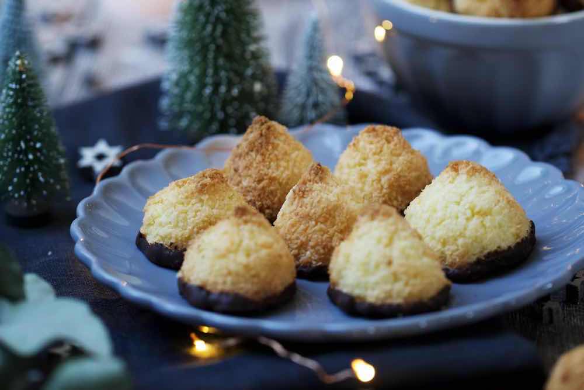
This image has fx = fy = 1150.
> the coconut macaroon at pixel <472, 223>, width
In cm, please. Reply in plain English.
To grasp the coconut macaroon at pixel <472, 223>, the gripper must open about 4.7 centimetres.
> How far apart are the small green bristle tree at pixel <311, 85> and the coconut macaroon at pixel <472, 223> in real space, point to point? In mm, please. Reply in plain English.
The small green bristle tree at pixel <311, 85> and the coconut macaroon at pixel <472, 223> are 202 millimetres apart.
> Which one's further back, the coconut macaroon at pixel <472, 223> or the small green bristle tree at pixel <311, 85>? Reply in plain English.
Ranking the coconut macaroon at pixel <472, 223> and the small green bristle tree at pixel <311, 85> by depth, the farther comes out as the small green bristle tree.
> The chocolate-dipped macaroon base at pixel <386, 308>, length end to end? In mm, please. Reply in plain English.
Measured end to end, the chocolate-dipped macaroon base at pixel <386, 308> is approximately 41 millimetres.
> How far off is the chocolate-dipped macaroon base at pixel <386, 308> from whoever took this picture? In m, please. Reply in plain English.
Relative to the camera, the chocolate-dipped macaroon base at pixel <386, 308> sits at a depth of 0.415 metres.
